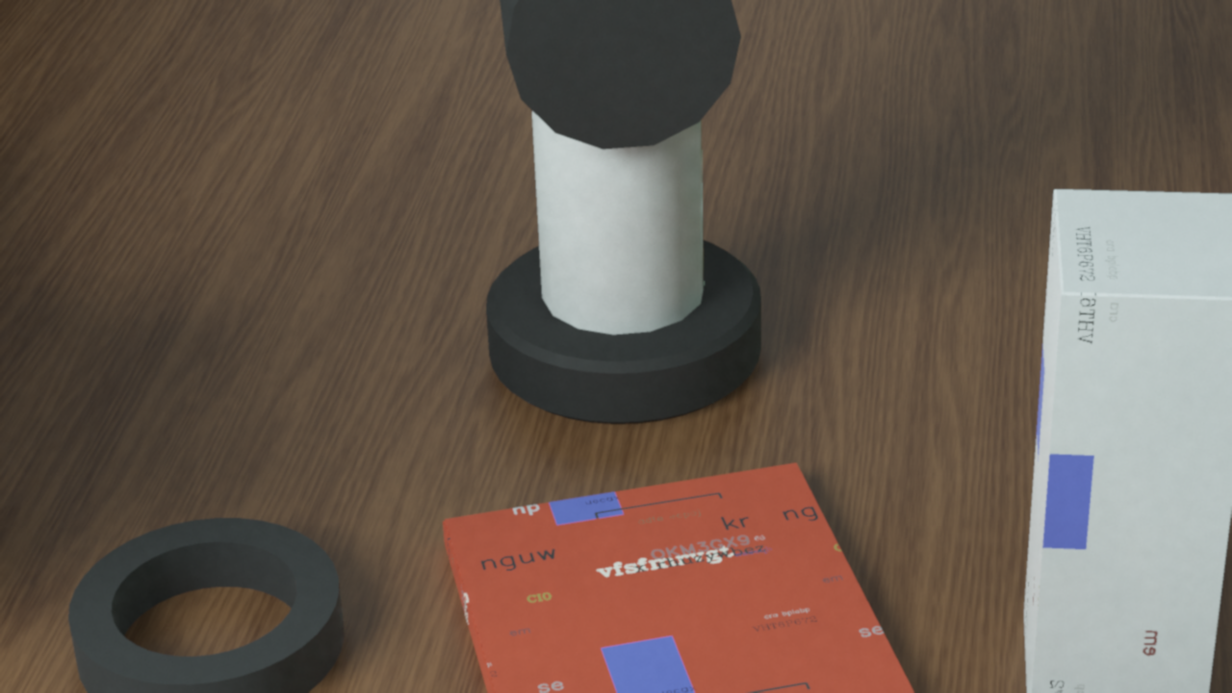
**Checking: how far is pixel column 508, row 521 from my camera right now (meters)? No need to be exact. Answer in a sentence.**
I'd say 1.1 m.

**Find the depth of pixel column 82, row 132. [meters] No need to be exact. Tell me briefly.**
1.4 m, roughly.

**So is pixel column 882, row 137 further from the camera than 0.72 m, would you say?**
yes

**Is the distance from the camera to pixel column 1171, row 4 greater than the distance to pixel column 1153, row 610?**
yes

